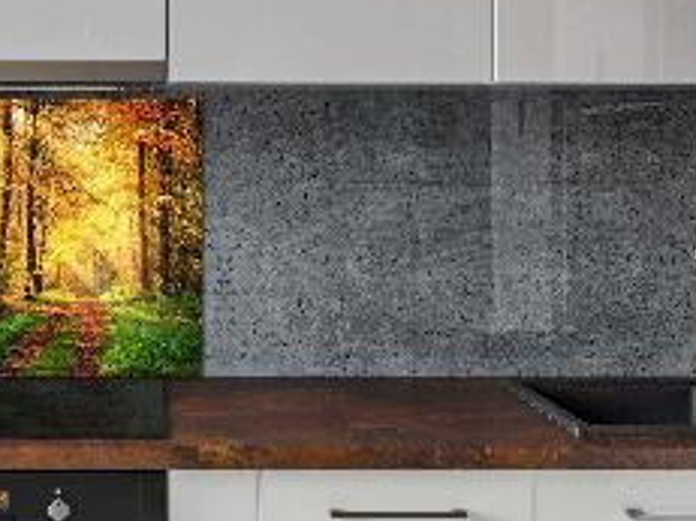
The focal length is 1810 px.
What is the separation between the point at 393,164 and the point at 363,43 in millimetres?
449

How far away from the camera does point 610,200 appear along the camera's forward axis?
10.5ft

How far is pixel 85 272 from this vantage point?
314 centimetres

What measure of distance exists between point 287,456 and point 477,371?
0.84m

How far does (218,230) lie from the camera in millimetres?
3138

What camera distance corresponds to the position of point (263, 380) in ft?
10.2

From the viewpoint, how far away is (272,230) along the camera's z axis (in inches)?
124

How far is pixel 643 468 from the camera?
246cm

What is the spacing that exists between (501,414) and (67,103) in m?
0.95

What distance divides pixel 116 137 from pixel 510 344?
0.78 metres

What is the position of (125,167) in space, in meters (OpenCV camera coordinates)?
(-0.38, -0.16, 3.12)

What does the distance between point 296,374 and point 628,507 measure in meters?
0.84

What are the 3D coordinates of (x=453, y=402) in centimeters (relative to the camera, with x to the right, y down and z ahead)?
(16, 22, 287)

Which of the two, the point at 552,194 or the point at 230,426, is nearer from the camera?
the point at 230,426

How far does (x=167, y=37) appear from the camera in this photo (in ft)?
8.94

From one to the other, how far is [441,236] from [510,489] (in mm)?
797

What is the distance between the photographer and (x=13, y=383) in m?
3.07

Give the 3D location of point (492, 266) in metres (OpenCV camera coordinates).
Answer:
(0.25, 0.01, 3.19)

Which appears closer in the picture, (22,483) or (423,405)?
(22,483)

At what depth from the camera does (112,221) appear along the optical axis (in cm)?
313
